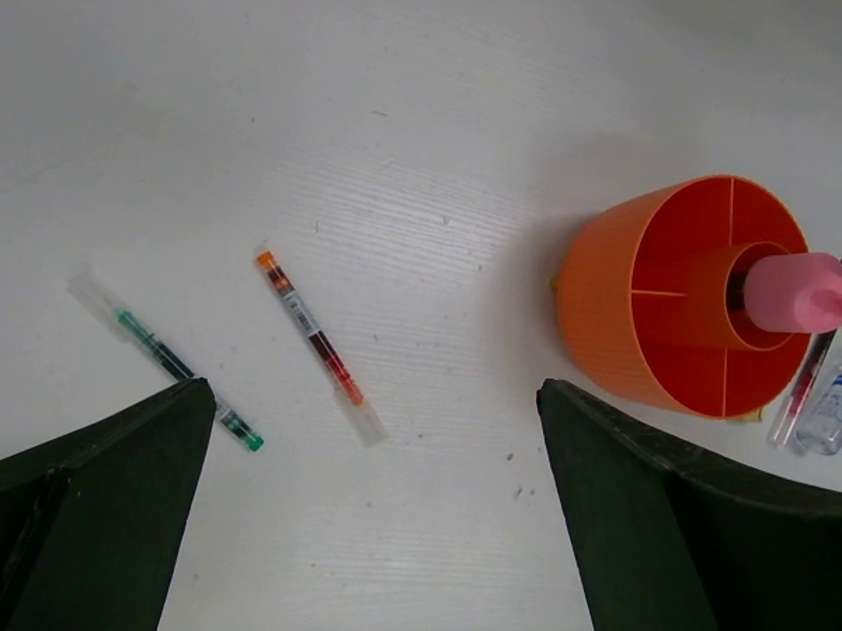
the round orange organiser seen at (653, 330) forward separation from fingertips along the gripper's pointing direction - 137 mm
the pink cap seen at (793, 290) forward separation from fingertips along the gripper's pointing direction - 103 mm
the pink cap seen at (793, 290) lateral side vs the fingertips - right
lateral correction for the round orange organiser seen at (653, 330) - right
